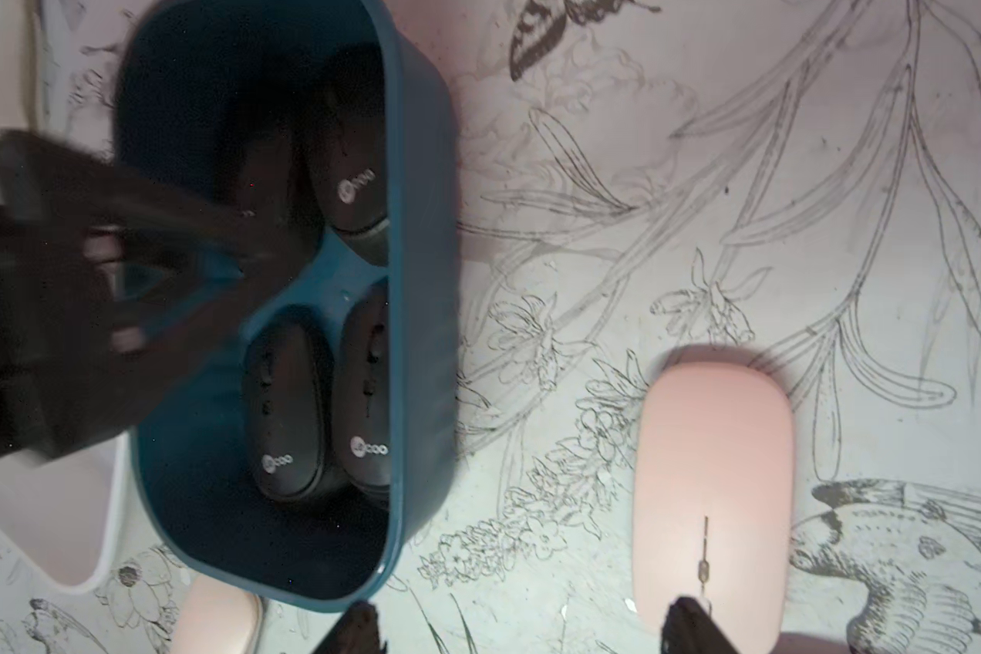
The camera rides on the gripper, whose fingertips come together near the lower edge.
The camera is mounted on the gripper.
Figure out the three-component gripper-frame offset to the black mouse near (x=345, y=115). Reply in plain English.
The fingertips need to go 0.082 m left, 0.066 m up and 0.191 m forward.
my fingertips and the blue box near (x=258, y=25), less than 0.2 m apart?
No
